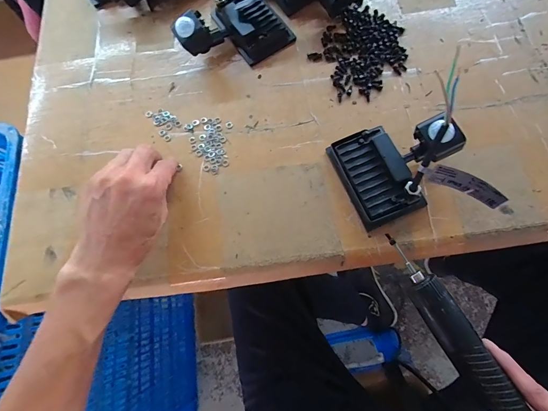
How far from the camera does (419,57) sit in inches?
15.06

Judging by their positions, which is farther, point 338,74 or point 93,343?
point 338,74

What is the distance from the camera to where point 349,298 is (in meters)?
0.828

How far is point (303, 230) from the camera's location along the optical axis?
35.2 cm

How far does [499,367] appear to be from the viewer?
27.3cm

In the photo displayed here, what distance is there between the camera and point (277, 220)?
1.182 feet

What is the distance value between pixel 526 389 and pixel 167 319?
0.906 meters

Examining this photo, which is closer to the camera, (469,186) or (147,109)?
(469,186)

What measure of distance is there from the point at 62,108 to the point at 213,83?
199 mm

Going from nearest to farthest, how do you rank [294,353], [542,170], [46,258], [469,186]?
[469,186] → [542,170] → [46,258] → [294,353]

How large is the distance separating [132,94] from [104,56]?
75 millimetres

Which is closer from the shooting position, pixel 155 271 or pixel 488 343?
pixel 488 343

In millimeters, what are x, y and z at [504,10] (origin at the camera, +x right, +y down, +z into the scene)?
(310, -263, 386)

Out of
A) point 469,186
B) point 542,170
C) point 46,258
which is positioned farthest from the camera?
point 46,258

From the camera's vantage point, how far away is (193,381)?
41.77 inches

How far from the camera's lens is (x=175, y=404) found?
96.8cm

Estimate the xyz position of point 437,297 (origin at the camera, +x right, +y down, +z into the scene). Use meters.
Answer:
(0.152, 0.085, 0.283)

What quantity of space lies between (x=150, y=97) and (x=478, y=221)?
16.81 inches

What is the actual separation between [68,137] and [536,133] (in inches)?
22.55

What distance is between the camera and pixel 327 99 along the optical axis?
1.280 ft

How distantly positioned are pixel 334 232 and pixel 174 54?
327mm

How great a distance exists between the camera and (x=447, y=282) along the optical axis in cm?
103.9

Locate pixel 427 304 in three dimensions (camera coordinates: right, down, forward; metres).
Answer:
(0.145, 0.093, 0.289)
